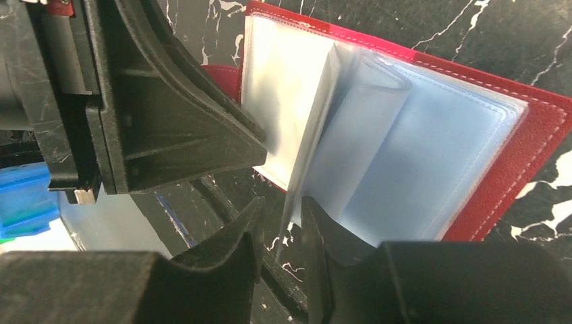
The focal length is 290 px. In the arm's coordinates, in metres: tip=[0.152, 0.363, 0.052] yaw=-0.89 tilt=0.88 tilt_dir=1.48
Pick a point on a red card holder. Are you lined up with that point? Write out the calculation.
Red card holder: pixel (545, 126)
Going straight down, the gripper lands at: (315, 186)
Offset right in the picture ~ 0.094 m
Offset up in the picture ~ 0.046 m
Picture right, in the arm's axes = (cos(yaw), sin(yaw)) = (cos(-0.89), sin(-0.89)) = (0.629, -0.777)
Picture up, in the arm's axes = (-sin(yaw), cos(yaw)) = (0.777, 0.629)
Move = offset right * picture right + offset up * picture up = 0.094 * (0.629, -0.777) + 0.046 * (0.777, 0.629) = (0.095, -0.044) m
New position = tip + move = (0.152, 0.363) + (0.095, -0.044) = (0.247, 0.319) m
Length of the move = sqrt(0.095**2 + (-0.044)**2) = 0.105 m
Lined up (within 0.02 m)? 0.105 >= 0.02, so no
